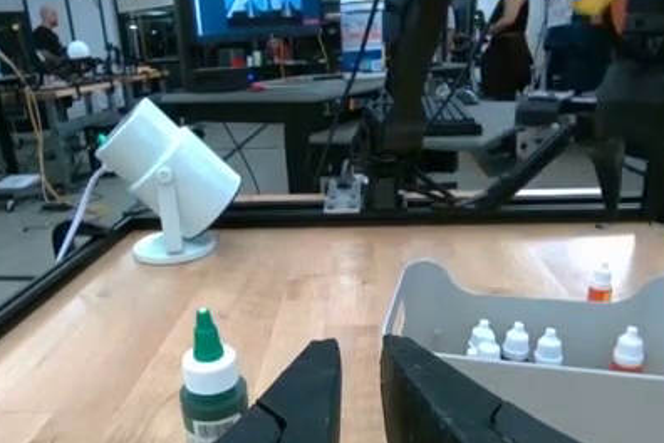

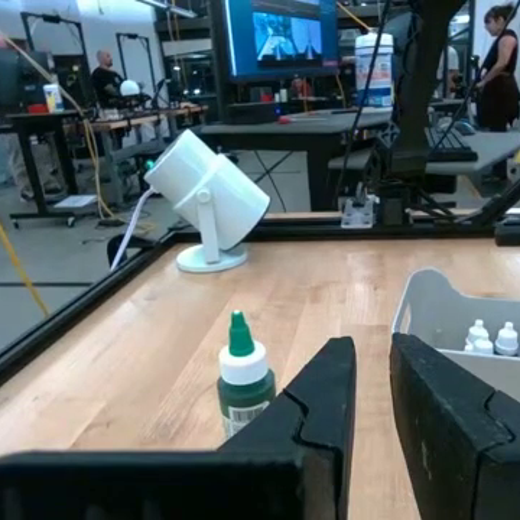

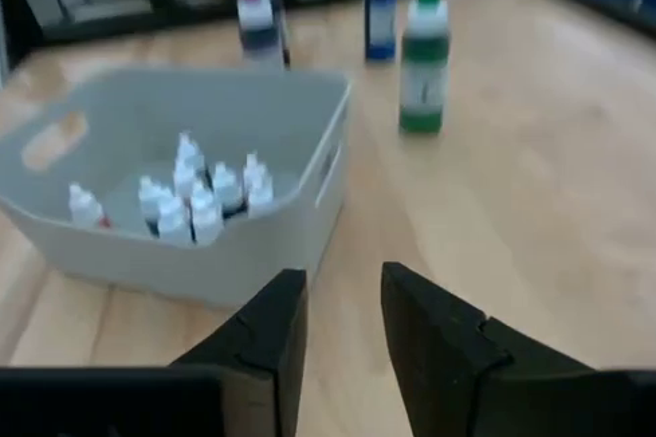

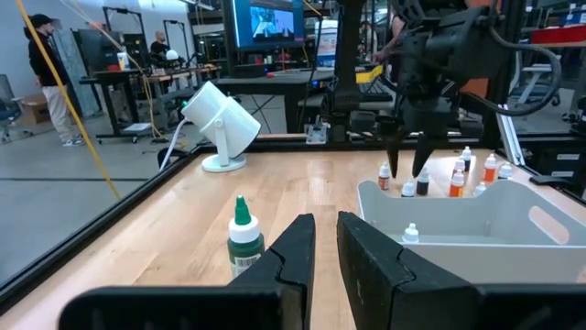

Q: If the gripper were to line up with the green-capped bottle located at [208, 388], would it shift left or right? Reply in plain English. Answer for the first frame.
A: Horizontally, the green-capped bottle located at [208, 388] is offset from the gripper to the left.
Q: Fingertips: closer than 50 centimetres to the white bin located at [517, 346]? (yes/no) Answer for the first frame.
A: yes
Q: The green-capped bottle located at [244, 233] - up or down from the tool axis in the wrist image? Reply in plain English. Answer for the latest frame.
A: For pointing at the green-capped bottle located at [244, 233], the required shift in the wrist image is down.
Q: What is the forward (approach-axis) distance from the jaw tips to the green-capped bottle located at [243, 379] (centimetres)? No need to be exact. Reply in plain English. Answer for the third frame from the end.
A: Ignoring sideways offset, the green-capped bottle located at [243, 379] is ahead of the fingertips along the tool axis by 13 centimetres.
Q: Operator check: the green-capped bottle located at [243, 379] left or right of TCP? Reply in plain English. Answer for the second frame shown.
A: In the photo, the green-capped bottle located at [243, 379] is found to the left of the gripper.
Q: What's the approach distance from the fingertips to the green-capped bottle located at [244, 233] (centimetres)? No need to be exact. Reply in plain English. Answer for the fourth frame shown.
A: Projected onto the approach axis, the distance from the fingertips to the green-capped bottle located at [244, 233] comes to 13 centimetres.
